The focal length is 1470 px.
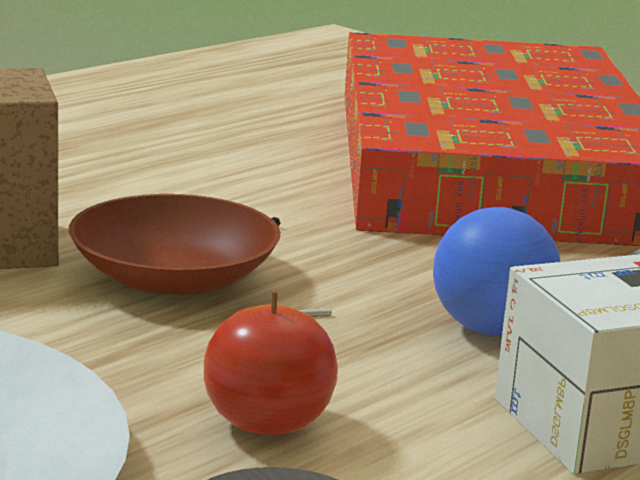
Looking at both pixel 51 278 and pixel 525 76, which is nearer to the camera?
pixel 51 278

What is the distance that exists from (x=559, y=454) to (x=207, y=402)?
16.3 cm

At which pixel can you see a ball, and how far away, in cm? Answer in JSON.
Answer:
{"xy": [487, 264], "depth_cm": 73.7}

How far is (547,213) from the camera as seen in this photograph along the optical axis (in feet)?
2.96

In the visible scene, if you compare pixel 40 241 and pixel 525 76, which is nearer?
pixel 40 241

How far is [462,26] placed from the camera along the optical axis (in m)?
4.65

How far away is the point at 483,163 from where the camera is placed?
0.89 m

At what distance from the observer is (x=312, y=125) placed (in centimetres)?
110.9

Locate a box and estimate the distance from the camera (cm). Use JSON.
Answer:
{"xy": [491, 136], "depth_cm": 92.6}

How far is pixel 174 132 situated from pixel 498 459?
49.2cm

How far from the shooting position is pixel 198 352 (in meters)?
0.73

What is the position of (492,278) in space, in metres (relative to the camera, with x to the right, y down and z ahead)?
(0.086, 0.019, 0.736)

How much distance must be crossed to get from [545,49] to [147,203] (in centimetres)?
42.6

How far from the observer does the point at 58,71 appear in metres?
3.85

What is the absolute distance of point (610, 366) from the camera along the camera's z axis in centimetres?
62.7

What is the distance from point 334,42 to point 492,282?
26.03 inches

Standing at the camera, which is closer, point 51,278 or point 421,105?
point 51,278

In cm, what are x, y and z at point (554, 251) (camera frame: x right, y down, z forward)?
(12.0, 0.6, 75.3)

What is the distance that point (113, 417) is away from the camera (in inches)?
24.71
